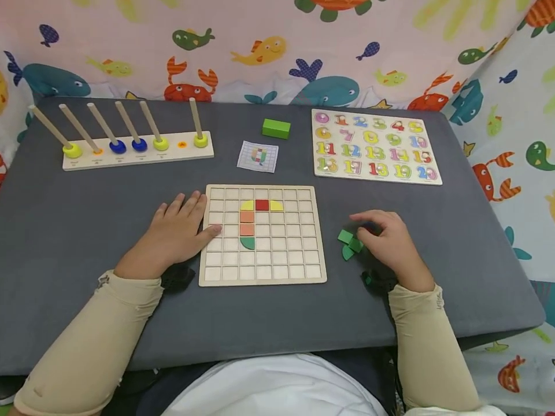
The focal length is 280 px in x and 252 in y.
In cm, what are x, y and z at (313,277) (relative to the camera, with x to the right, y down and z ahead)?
(6.4, 13.8, 49.7)

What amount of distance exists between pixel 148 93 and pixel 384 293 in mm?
715

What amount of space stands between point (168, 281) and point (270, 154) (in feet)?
1.190

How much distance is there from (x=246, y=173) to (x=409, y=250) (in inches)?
14.11

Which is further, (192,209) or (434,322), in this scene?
(192,209)

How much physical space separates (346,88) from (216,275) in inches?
22.69

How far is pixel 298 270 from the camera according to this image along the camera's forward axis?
50.3cm

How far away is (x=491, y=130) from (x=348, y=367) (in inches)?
26.62

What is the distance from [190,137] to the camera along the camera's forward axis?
2.042 ft

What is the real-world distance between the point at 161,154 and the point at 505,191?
747mm

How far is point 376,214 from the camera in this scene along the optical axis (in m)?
0.508

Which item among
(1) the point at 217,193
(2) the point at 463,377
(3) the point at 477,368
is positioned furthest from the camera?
(3) the point at 477,368

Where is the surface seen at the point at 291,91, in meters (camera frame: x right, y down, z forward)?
(0.034, -0.322, 0.696)

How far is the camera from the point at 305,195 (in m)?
0.585

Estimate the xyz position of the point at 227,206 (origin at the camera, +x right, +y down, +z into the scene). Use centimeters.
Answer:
(-9.9, -0.3, 55.6)

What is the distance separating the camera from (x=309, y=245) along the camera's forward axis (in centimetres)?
53.1

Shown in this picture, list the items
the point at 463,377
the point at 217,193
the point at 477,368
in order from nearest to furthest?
1. the point at 463,377
2. the point at 217,193
3. the point at 477,368

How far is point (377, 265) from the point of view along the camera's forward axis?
20.35 inches

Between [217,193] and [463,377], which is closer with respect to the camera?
[463,377]

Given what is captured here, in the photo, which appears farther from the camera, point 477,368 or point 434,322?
point 477,368

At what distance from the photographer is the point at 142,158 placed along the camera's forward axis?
590 mm

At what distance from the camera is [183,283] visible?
0.458 meters

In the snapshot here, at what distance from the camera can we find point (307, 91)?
69.7 cm
